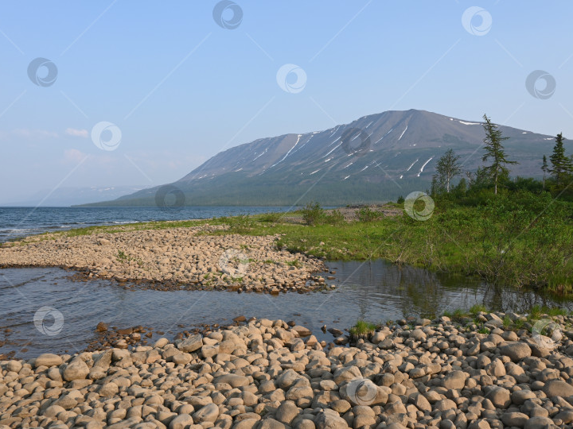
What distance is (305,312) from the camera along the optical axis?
1265 cm

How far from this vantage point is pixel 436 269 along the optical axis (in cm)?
1936

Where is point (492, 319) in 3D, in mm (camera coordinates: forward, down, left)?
(10204, 2770, -5392)

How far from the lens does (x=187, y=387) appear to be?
702 centimetres

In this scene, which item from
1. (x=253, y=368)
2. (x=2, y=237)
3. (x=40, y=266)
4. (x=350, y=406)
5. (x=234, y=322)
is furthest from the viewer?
(x=2, y=237)

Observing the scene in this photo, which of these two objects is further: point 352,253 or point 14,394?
point 352,253

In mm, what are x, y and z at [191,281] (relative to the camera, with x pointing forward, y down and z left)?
(16798, 2954, 4172)

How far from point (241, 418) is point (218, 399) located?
72cm

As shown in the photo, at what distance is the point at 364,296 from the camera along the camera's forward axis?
575 inches

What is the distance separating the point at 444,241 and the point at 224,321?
617 inches

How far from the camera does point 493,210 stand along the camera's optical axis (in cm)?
1675

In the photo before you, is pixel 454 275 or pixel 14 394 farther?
pixel 454 275

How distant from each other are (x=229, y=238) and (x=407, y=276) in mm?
13230

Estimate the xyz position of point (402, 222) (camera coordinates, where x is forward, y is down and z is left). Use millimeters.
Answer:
(22773, 501, -6800)

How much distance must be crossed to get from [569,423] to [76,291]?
52.3 feet

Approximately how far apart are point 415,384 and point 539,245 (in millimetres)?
10397

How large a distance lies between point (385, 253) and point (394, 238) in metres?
1.50

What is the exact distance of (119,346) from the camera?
9.66 meters

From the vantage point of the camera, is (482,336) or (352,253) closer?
(482,336)

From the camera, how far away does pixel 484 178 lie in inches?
2768

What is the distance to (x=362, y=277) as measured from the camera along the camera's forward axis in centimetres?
1797

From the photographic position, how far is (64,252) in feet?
78.9

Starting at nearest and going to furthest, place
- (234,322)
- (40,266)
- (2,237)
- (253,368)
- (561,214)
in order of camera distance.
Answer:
(253,368)
(234,322)
(561,214)
(40,266)
(2,237)
